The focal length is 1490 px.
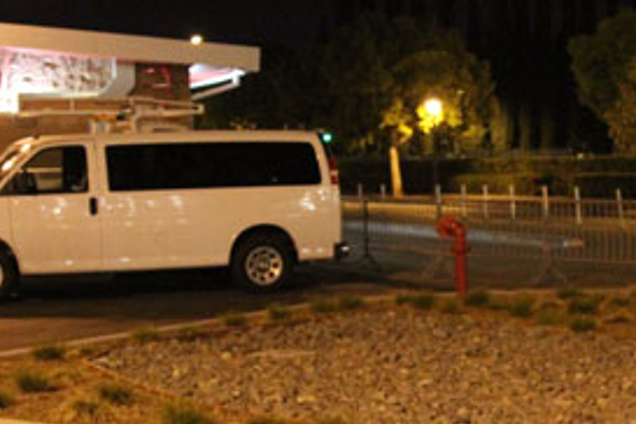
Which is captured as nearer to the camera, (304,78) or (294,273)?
(294,273)

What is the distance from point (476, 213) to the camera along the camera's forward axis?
26879mm

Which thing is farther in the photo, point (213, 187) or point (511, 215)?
point (511, 215)

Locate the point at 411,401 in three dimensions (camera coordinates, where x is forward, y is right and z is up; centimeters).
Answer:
(1147, 72, -146)

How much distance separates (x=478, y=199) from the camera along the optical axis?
27.0 metres

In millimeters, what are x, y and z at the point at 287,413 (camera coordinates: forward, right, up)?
(11228, -223, -1507)

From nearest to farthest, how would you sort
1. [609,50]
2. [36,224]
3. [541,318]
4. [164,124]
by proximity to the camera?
1. [541,318]
2. [36,224]
3. [164,124]
4. [609,50]

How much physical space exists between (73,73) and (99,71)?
0.54 meters

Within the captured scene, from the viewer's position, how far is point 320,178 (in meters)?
21.0

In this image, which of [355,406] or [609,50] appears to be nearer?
[355,406]

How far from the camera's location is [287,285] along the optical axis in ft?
70.3

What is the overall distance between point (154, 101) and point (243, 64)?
383 cm

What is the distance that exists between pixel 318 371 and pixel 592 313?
4409mm

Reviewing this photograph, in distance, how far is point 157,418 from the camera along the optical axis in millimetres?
11083

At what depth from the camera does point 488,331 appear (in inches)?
598

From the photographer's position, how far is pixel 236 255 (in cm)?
2090

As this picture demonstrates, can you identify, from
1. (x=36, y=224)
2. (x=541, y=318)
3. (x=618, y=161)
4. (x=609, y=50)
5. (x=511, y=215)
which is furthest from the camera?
(x=609, y=50)

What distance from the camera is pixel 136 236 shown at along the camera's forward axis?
20.4 meters

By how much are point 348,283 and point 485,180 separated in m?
32.0

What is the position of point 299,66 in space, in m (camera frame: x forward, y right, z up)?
(76.55, -0.93, 7.44)

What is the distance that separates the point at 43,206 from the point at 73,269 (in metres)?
0.93

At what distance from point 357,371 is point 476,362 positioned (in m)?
1.11

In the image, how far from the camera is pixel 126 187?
2031cm
